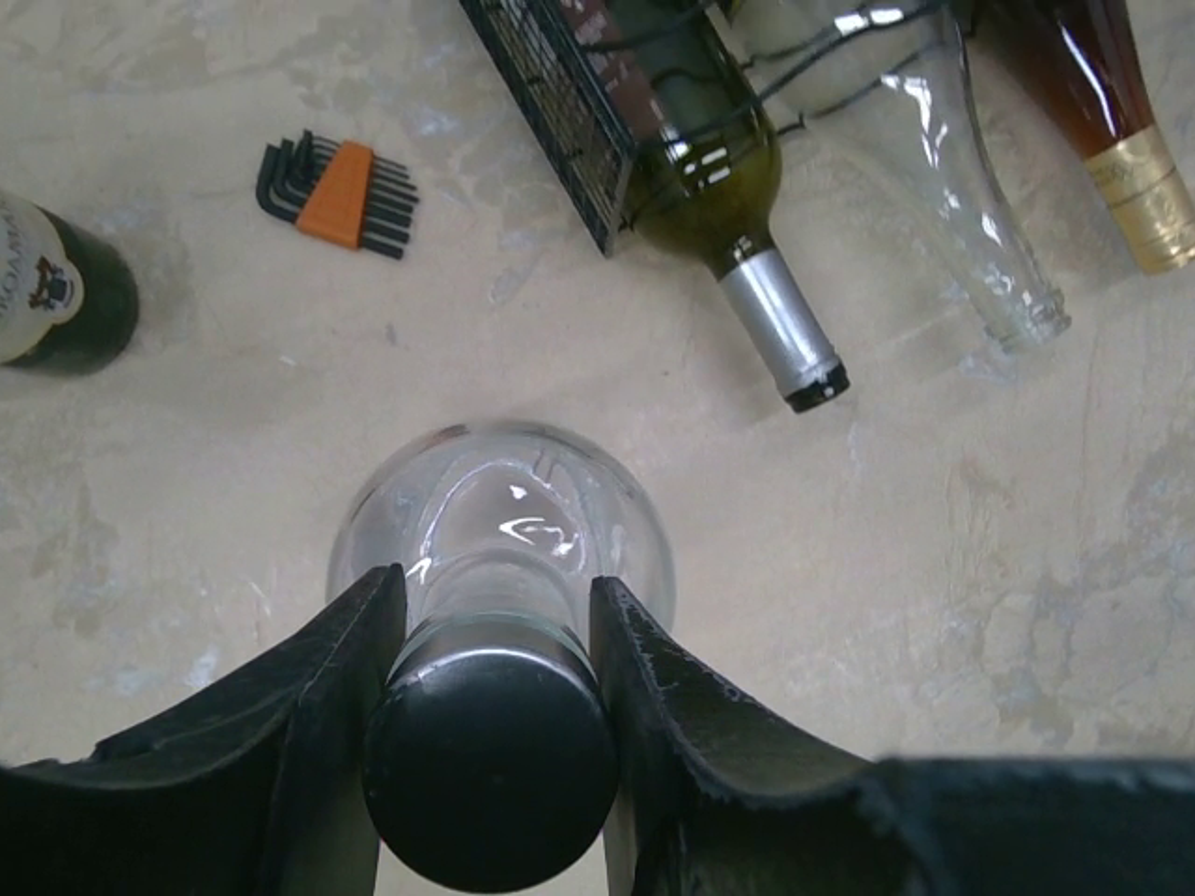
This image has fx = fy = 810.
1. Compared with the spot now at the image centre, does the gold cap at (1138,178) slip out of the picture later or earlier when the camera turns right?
later
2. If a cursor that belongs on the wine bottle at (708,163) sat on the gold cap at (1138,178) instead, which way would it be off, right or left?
right
